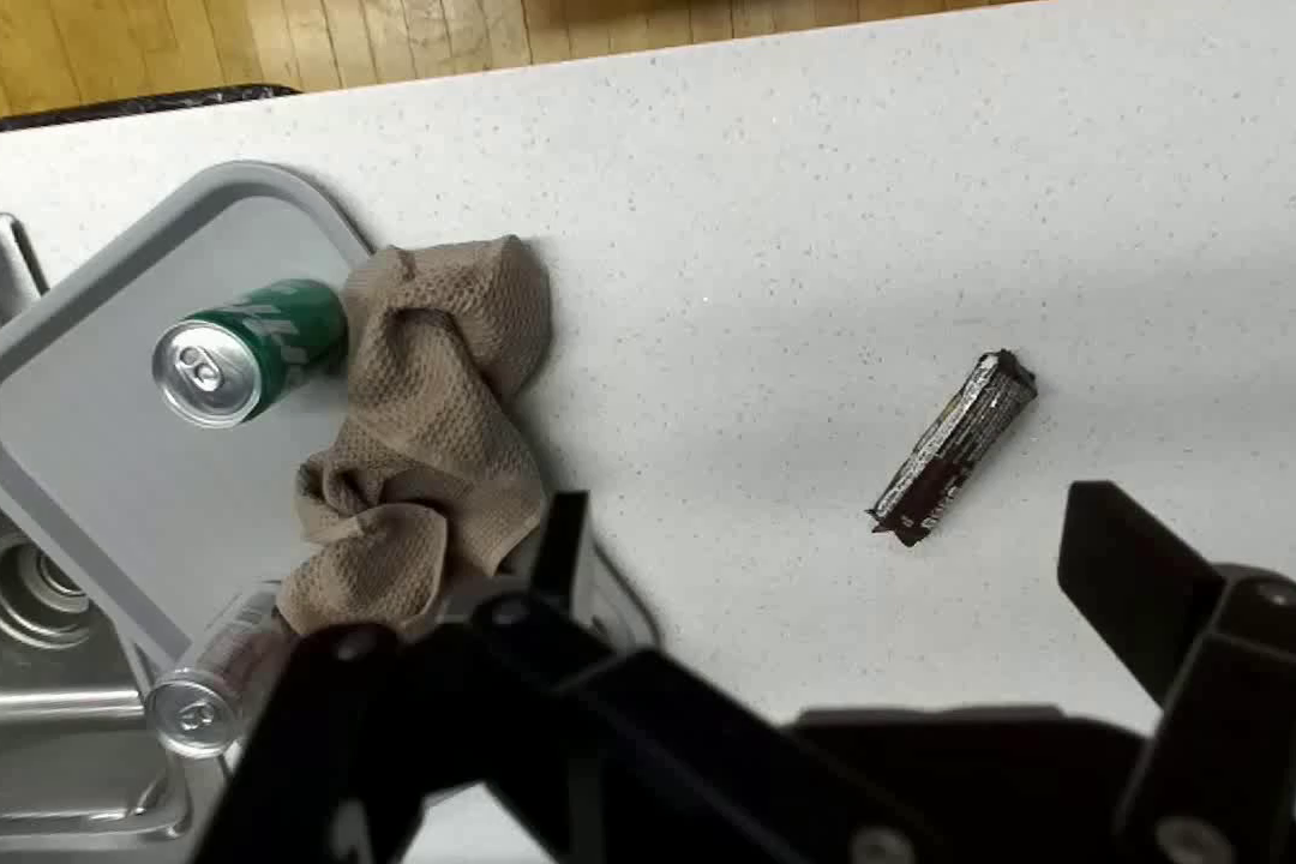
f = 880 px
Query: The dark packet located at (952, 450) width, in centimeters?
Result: 3.5 cm
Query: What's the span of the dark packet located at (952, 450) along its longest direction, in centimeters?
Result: 12.3 cm
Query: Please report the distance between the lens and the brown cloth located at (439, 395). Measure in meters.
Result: 0.462 m
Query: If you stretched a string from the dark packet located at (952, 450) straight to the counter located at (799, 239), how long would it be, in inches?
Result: 5.8 in
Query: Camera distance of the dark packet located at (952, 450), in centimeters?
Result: 49.4 cm
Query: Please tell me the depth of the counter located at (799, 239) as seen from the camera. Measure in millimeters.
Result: 483 mm
